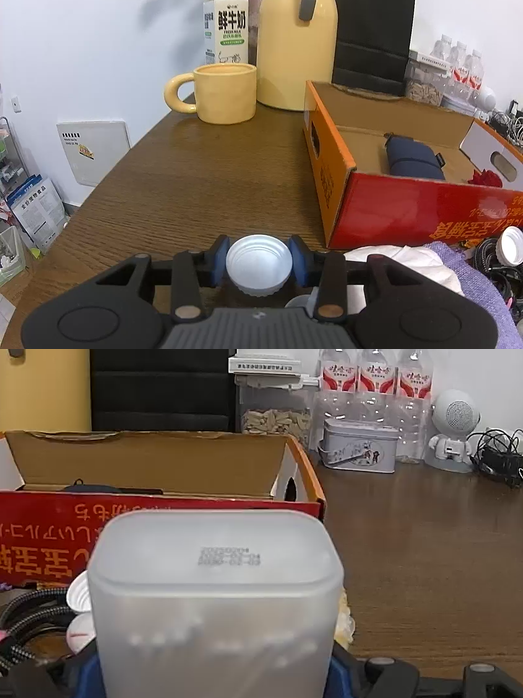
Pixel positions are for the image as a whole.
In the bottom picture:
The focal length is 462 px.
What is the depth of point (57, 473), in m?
0.501
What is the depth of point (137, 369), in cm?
65.5
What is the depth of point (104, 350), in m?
0.654
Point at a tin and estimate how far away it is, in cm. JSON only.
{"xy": [356, 448], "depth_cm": 62.3}
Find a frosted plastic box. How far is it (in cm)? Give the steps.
Position in the image: (217, 628)
Opposite edges: (97, 637), (333, 637)
Size in pixels = 333 - 97 = 236 px
Actual size ~ 5.2 cm
Distance = focal length * actual size / size in pixels = 462 * 5.2 / 236 = 10.2 cm
